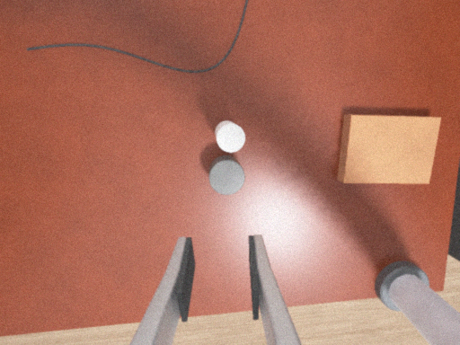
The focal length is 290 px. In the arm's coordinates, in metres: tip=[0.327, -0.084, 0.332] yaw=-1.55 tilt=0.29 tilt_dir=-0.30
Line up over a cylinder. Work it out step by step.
Cylinder: at (226, 175)
Spot straight below the gripper: (212, 154)
Error right in the picture ≈ 0.018 m
Error up in the picture ≈ -0.025 m
Picture right, in the arm's axes = (cos(yaw), sin(yaw)) = (cos(-1.55), sin(-1.55)) = (0.021, -1.000)
Picture up, in the arm's axes = (-sin(yaw), cos(yaw)) = (1.000, 0.021)
Move = error right · picture right + error up · picture up = 0.018 · (0.021, -1.000) + (-0.025) · (1.000, 0.021) = (-0.025, -0.019) m
New position = tip + move = (0.327, -0.084) + (-0.025, -0.019) = (0.302, -0.103) m
Distance to move = √((-0.025)² + (-0.019)²) = 0.031 m
Lined up before moving (within 0.02 m)? 0.031 ≥ 0.02, so no
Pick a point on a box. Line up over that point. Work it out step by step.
Box: at (387, 149)
Spot straight below the gripper: (212, 154)
Error right in the picture ≈ 0.267 m
Error up in the picture ≈ -0.004 m
Picture right, in the arm's axes = (cos(yaw), sin(yaw)) = (cos(-1.55), sin(-1.55)) = (0.021, -1.000)
Picture up, in the arm's axes = (-sin(yaw), cos(yaw)) = (1.000, 0.021)
Move = error right · picture right + error up · picture up = 0.267 · (0.021, -1.000) + (-0.004) · (1.000, 0.021) = (0.002, -0.267) m
New position = tip + move = (0.327, -0.084) + (0.002, -0.267) = (0.329, -0.351) m
Distance to move = √(0.002² + (-0.267)²) = 0.267 m
Lined up before moving (within 0.02 m)? 0.267 ≥ 0.02, so no
